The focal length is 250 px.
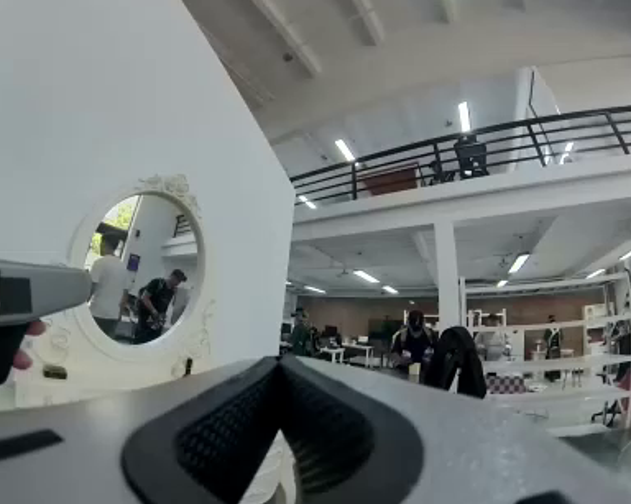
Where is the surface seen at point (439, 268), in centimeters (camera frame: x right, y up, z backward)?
(143.0, -19.8, -277.0)

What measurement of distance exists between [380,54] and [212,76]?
4.463 m

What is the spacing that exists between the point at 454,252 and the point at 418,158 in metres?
1.611

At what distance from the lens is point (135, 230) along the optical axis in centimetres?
76.7

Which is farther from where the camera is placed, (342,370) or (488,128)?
(488,128)

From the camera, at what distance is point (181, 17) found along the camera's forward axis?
35.88 inches

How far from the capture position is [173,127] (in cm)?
88.2

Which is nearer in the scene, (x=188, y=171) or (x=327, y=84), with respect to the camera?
(x=188, y=171)

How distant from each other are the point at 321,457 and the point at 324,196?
4228mm

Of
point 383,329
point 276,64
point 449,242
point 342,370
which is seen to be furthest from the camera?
point 383,329

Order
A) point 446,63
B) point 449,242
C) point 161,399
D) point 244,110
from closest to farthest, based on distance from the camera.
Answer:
point 161,399 → point 244,110 → point 449,242 → point 446,63

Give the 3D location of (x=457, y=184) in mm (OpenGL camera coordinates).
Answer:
(1801, 815, -2896)

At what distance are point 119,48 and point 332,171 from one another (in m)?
4.037

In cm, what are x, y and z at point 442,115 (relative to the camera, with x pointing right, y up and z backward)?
(276.2, 280.4, -460.7)

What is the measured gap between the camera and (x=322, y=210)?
12.428 feet

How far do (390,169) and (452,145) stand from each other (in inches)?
42.47

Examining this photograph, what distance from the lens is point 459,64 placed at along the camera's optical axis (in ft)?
11.182

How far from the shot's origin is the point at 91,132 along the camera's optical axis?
589 millimetres

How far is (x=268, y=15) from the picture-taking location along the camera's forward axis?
10.629 feet

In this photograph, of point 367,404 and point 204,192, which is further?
point 204,192

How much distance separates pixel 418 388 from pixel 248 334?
1.265 m

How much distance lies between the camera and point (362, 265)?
5482 mm

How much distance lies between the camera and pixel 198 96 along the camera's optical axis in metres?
1.008
